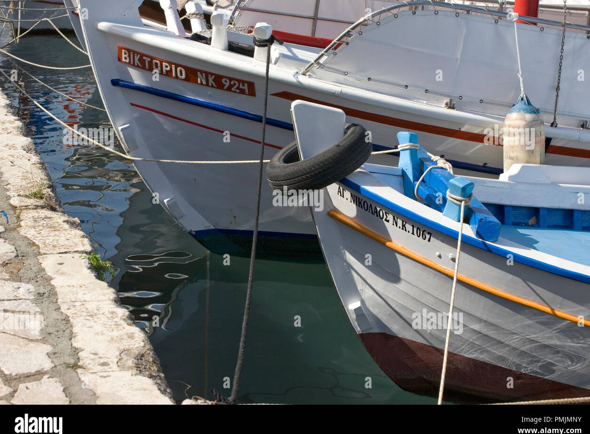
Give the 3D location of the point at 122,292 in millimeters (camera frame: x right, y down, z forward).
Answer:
(-1565, 684, 5496)

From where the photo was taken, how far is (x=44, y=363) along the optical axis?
115 inches

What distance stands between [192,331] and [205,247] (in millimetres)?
1593

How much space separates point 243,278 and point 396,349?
206cm

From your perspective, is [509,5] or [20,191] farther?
[509,5]

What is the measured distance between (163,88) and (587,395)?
171 inches

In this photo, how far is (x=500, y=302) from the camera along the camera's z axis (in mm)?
3744

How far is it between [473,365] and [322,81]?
2724 mm

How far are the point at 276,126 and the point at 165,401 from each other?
328 centimetres

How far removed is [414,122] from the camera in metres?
5.35

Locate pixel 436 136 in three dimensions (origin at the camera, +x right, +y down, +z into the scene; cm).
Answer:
(126, -72, 540)

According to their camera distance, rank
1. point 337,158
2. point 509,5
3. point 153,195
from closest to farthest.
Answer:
point 337,158
point 153,195
point 509,5

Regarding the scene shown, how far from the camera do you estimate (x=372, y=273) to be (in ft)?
13.8

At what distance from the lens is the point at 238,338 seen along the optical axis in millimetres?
4867

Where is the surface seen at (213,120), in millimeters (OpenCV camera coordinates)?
(-765, -900, 5674)

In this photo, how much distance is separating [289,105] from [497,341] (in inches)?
107

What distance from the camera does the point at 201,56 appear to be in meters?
5.35

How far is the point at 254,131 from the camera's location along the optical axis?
220 inches

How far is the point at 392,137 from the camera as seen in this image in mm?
5434

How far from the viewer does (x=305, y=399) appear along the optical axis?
4.19 meters

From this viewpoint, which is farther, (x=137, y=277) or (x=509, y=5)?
(x=509, y=5)
